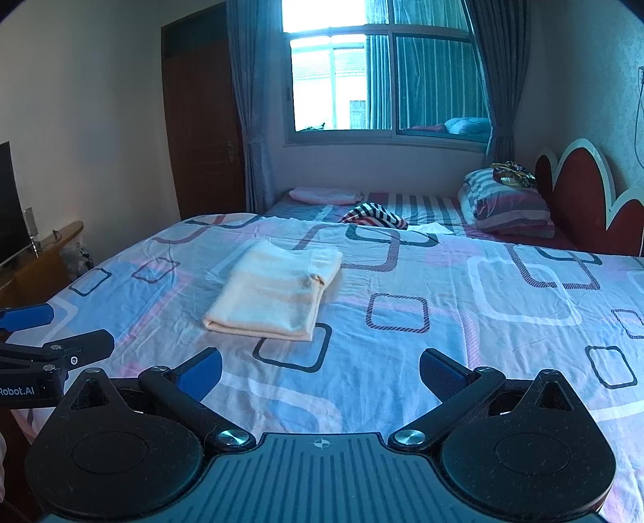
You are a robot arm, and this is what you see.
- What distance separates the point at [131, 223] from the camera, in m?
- It's roughly 2.296 meters from the lens.
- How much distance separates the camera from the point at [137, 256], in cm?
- 71.7 centimeters, roughly.
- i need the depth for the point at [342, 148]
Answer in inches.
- It's about 85.1 inches away.
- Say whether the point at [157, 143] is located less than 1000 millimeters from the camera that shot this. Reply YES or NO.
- NO
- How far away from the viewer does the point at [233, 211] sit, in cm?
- 257.2 centimeters from the camera.
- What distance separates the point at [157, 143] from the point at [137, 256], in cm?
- roughly 233.0 centimeters
